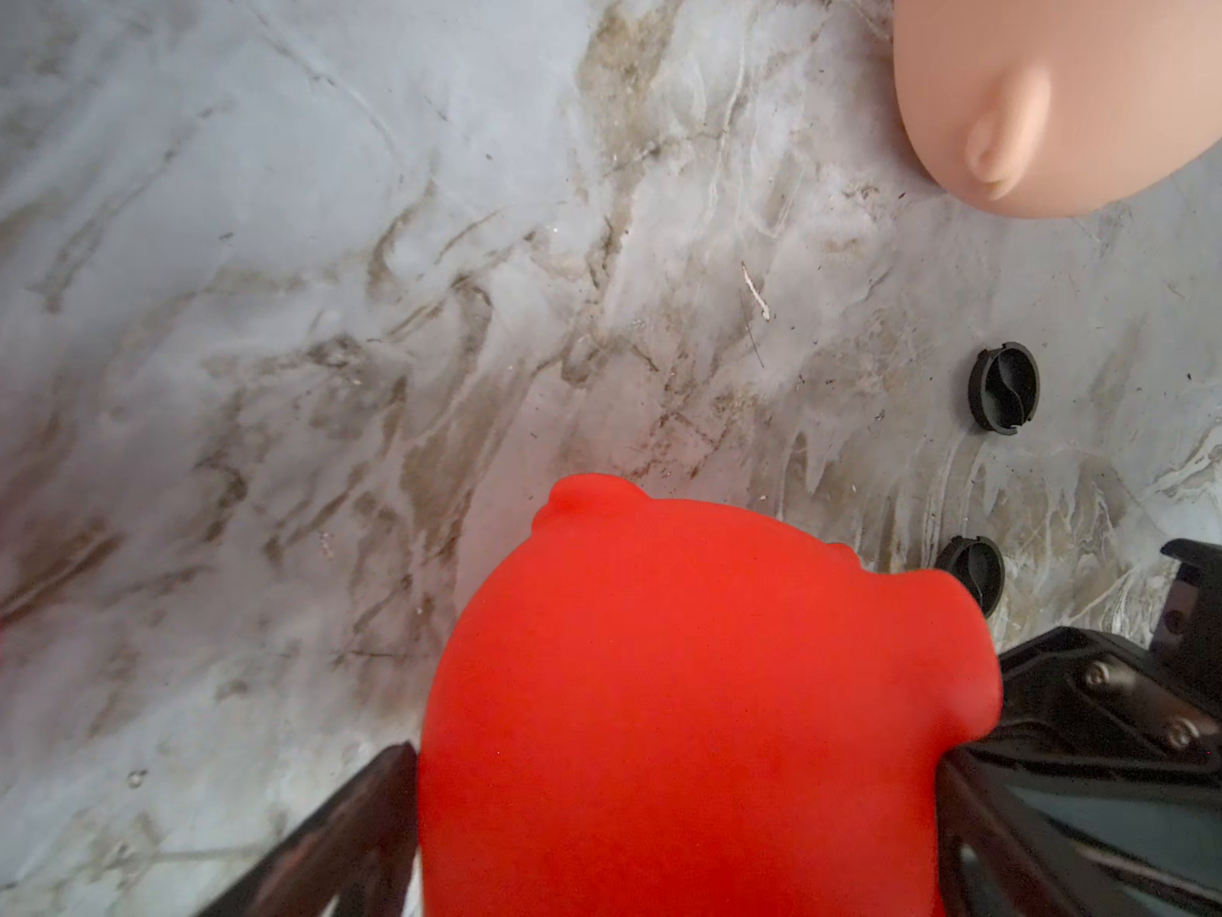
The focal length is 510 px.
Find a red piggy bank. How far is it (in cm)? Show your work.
Location: (701, 701)
Opposite edges: (431, 696), (1000, 696)
Size in pixels = 1000 − 431 = 569 px
Actual size ≈ 9.1 cm
Depth = focal length × actual size / size in pixels = 510 × 9.1 / 569 = 8.2 cm
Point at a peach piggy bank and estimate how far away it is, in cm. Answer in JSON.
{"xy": [1062, 100], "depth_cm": 13.0}
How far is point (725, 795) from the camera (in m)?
0.074
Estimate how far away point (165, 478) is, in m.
0.118
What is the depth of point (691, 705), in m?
0.077
